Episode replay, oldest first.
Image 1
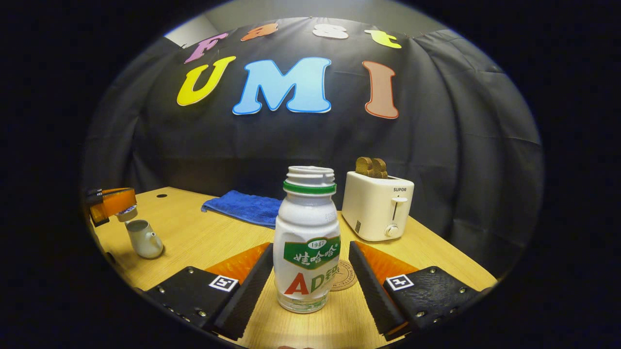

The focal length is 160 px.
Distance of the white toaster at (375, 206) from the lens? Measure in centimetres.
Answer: 29.8
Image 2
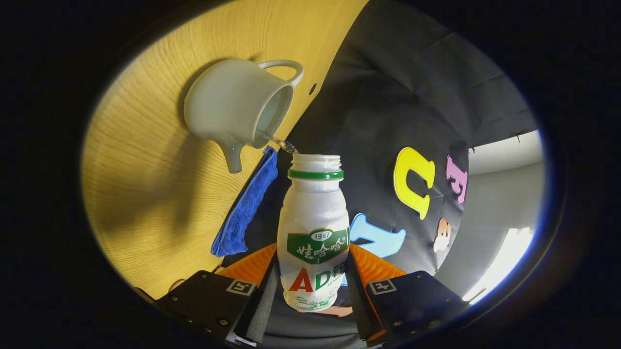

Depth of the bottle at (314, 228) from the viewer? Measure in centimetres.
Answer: 8.8
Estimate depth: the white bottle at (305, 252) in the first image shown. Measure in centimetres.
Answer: 9.7
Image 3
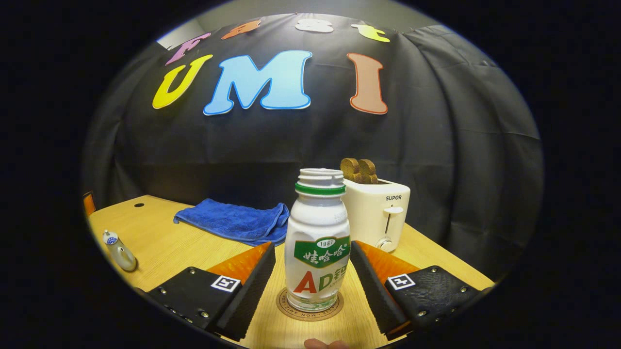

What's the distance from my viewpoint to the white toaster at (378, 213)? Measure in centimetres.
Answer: 23.4
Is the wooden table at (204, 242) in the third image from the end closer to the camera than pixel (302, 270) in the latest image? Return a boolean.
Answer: False
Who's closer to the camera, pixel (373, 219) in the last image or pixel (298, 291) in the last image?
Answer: pixel (298, 291) in the last image
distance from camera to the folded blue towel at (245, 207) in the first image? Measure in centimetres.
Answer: 43.1
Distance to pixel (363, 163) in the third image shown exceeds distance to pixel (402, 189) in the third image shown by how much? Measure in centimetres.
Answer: 8.4
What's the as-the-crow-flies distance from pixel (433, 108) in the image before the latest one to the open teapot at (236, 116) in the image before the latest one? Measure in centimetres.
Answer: 107.7
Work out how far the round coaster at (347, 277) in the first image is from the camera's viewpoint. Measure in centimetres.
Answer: 20.5
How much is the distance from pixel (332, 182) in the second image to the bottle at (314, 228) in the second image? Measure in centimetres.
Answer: 3.3
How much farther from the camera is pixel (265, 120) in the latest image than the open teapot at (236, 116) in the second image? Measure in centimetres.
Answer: 35.0
